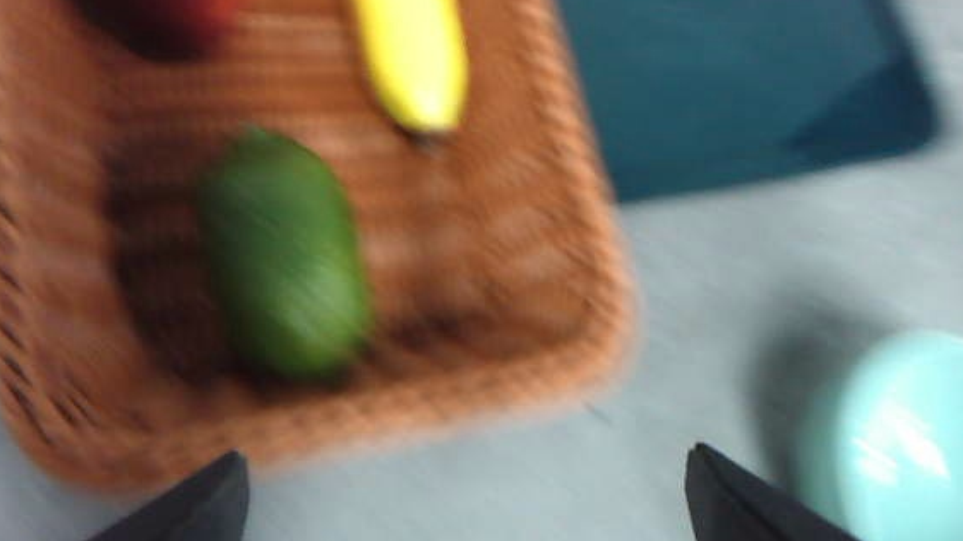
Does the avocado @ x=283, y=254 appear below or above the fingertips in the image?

The avocado @ x=283, y=254 appears above the fingertips in the image.

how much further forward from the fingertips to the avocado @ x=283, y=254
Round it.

12 centimeters.

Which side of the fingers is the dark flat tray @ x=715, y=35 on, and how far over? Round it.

For the dark flat tray @ x=715, y=35: 12 centimeters to the right.

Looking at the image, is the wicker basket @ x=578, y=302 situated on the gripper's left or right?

It's right for the wicker basket @ x=578, y=302.

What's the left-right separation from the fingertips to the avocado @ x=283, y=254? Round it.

I'd say 6 centimeters to the left.

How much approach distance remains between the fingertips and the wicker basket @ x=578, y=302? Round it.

It's 15 centimeters.

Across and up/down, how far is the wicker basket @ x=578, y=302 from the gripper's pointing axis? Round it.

The sideways and vertical offset from the gripper's axis to the wicker basket @ x=578, y=302 is 4 centimeters to the right and 3 centimeters down.

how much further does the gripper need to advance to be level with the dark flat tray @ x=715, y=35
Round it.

Around 31 centimeters to go.

